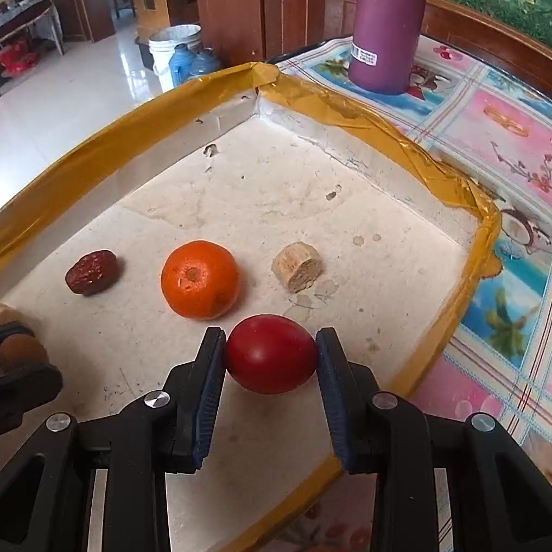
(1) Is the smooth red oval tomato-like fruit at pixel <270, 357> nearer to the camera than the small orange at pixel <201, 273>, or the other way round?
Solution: smooth red oval tomato-like fruit
